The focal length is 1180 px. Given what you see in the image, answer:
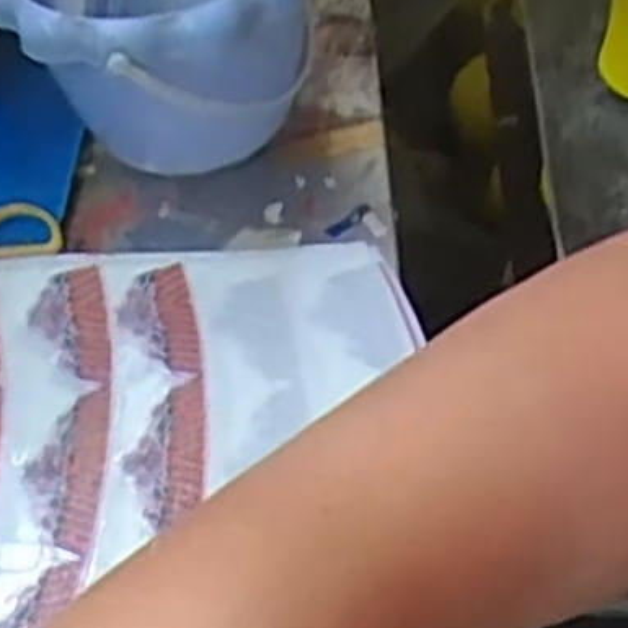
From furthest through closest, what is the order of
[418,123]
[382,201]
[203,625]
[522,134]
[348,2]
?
[418,123] → [522,134] → [348,2] → [382,201] → [203,625]

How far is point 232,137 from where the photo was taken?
1.856 ft

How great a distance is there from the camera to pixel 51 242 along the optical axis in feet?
1.816

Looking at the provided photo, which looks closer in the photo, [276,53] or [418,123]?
[276,53]

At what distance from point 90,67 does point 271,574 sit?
1.095ft

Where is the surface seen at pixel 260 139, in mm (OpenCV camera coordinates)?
(-26, -85, 582)

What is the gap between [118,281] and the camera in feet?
1.800

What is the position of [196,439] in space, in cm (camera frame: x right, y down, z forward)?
(-4.9, 5.2, 49.2)

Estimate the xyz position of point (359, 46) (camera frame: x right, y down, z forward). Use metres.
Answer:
(0.024, -0.142, 0.631)

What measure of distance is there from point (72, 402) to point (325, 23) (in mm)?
260

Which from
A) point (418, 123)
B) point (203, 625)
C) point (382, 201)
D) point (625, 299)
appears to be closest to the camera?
point (203, 625)

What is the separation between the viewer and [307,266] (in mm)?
549

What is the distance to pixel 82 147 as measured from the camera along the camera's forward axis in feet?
1.994

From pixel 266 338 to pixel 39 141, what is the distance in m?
0.167

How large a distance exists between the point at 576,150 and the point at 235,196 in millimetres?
197

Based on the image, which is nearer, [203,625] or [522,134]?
[203,625]

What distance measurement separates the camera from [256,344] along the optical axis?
20.40 inches

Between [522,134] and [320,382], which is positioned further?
[522,134]

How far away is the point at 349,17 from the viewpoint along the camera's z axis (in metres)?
0.637

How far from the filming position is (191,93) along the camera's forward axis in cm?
51.3

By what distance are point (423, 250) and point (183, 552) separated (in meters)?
0.827

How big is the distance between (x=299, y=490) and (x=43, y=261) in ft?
1.100

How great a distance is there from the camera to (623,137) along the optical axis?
67.1 cm
